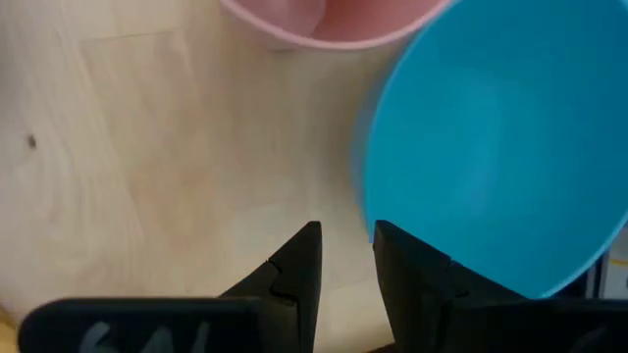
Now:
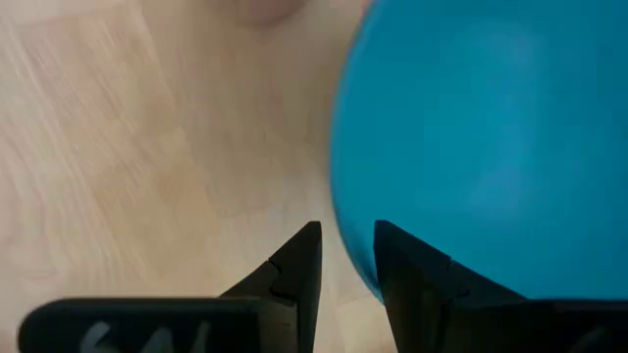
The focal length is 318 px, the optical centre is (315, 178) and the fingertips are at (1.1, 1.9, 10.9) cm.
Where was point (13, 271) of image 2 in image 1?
[51, 250]
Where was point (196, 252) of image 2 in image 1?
[210, 240]
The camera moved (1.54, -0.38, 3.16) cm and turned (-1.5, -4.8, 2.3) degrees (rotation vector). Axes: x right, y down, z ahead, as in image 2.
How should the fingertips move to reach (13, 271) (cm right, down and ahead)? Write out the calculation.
In image 1: (51, 250)
Lens distortion: small
Corrected for the turn = (51, 250) rotated by (1.5, 4.8, -2.3) degrees = (97, 246)
Disparity in x = 97 − 13 = 84 px
Pixels from centre = 97 − 315 = -218 px
Depth = (focal length × move right − pixels from centre × move ahead) ÷ disparity = (318 × 1.54 − (-218) × 3.16) ÷ 84 = (489.72 − (-688.88)) ÷ 84 = 1178.6 ÷ 84 = 14.0 cm
Right of the camera ≈ -13.5 cm
Down from the camera ≈ 4.1 cm
From the fingertips = (right, down, depth) − fingertips = (-13.5, 4.1, 14.0) − (1.1, 1.9, 10.9) = (-14.6, 2.2, 3.1) cm
Is that point where the fingertips would close? no
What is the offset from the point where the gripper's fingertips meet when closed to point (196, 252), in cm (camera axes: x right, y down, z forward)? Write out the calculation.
In image 1: (210, 240)
Lens distortion: small
Corrected for the turn = (210, 240) rotated by (1.5, 4.8, -2.3) degrees = (242, 234)
Disparity in x = 242 − 196 = 46 px
Pixels from centre = 242 − 315 = -73 px
Depth = (focal length × move right − pixels from centre × move ahead) ÷ disparity = (318 × 1.54 − (-73) × 3.16) ÷ 46 = (489.72 − (-230.68)) ÷ 46 = 720.4 ÷ 46 = 15.7 cm
Right of the camera = (x − centre x) × depth ÷ focal length = (196 − 315) × 15.7 ÷ 318 = -5.9 cm
Down from the camera = (y − centre y) × depth ÷ focal length = (252 − 178) × 15.7 ÷ 318 = 3.7 cm
From the fingertips = (right, down, depth) − fingertips = (-5.9, 3.7, 15.7) − (1.1, 1.9, 10.9) = (-7.0, 1.8, 4.8) cm
Is that point where the fingertips would close? no
